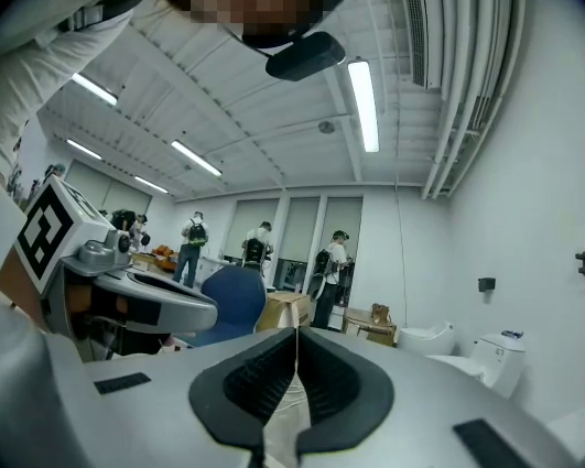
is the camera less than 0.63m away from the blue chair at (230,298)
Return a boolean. false
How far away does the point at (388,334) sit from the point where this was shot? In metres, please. 1.28
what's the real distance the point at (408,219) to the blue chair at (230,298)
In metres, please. 3.03
